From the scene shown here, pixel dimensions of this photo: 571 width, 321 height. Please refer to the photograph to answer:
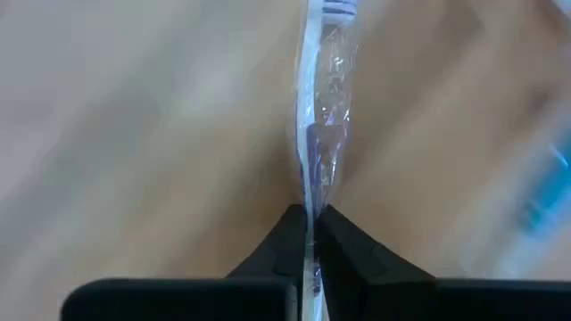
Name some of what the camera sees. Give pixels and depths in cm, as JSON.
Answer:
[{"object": "toothbrush", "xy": [323, 126], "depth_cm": 10.8}]

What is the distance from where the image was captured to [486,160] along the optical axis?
0.119 metres

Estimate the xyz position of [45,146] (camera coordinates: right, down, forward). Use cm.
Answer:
(-8.5, -0.6, 10.0)

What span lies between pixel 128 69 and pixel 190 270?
0.252ft

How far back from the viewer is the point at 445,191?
0.118 metres

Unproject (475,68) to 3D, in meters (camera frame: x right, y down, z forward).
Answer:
(0.076, -0.038, 0.115)

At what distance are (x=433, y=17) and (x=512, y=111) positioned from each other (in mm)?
51

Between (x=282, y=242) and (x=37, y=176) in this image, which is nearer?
(x=282, y=242)

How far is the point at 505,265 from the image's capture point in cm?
12.5

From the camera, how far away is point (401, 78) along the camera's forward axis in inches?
4.41

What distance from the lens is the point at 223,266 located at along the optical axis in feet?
0.365

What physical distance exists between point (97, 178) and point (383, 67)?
114mm

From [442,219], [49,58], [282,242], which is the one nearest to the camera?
[282,242]

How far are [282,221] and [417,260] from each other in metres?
0.068

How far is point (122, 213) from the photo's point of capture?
105 millimetres

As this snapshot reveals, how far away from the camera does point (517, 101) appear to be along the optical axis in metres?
0.118

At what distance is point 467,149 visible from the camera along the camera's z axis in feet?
0.386
